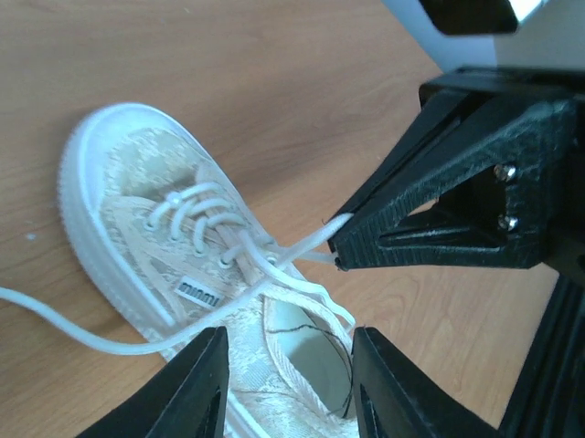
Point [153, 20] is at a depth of 13 in.
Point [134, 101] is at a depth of 11 in.
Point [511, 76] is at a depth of 5 in.
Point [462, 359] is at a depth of 13 in.
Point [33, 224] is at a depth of 8 in.
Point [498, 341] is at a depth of 14 in.
